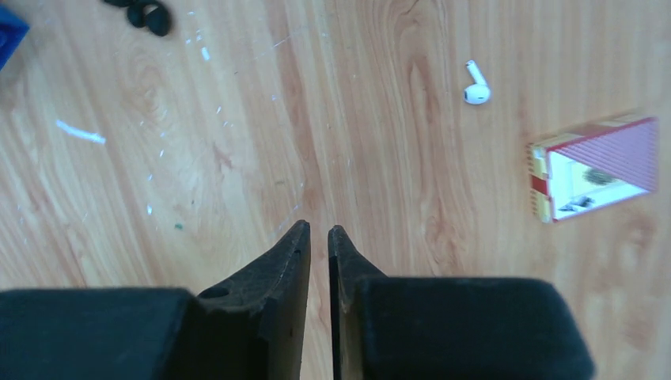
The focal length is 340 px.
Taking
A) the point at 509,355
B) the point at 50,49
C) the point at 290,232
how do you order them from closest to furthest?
the point at 509,355 < the point at 290,232 < the point at 50,49

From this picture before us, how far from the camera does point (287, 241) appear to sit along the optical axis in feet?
0.392

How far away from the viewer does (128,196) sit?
257mm

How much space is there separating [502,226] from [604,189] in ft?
0.271

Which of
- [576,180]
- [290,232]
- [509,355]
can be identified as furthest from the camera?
[576,180]

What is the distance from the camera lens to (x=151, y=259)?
0.274 meters

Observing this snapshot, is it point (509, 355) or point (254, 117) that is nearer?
point (509, 355)

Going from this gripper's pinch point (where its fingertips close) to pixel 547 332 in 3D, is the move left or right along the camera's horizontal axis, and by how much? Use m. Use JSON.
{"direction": "right", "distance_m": 0.026}

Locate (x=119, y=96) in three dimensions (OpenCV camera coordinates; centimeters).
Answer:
(-15.0, -6.4, 23.7)

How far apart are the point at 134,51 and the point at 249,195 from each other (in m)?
0.127

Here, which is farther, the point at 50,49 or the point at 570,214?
the point at 570,214

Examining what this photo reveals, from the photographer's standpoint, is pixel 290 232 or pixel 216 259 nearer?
pixel 290 232

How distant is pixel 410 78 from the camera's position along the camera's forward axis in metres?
0.253

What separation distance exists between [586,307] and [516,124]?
0.679 ft

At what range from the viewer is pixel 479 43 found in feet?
0.820

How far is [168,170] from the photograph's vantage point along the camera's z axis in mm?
255

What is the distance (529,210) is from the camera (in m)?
0.294

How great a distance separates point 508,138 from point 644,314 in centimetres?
25.1

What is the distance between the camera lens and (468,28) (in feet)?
0.807

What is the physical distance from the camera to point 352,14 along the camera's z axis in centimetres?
23.6

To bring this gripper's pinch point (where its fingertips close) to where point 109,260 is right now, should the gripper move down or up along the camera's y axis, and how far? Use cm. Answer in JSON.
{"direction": "down", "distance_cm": 4.0}

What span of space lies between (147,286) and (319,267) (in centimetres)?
14.3

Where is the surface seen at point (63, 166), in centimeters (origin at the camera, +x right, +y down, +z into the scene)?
(-19.7, -1.6, 24.6)

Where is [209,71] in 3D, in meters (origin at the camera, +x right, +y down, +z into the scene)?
(-0.086, -0.082, 0.238)

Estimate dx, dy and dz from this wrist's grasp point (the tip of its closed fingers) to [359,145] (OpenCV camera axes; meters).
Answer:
(0.027, -0.051, 0.114)

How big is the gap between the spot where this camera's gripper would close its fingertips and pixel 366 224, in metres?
0.139

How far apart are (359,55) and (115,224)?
0.226m
